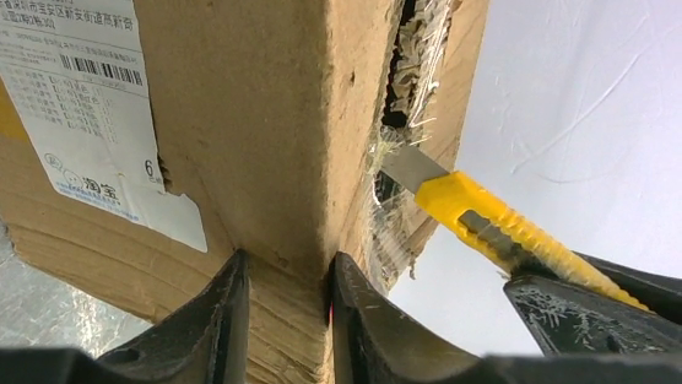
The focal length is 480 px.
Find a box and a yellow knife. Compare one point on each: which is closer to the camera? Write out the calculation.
Box: pixel (244, 36), depth ≈ 9.8 cm
Yellow knife: pixel (452, 198), depth ≈ 17.4 cm
Comparison: 9.8 < 17.4
Closer: box
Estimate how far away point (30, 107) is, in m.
0.154
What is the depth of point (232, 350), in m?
0.099
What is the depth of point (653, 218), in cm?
59.2
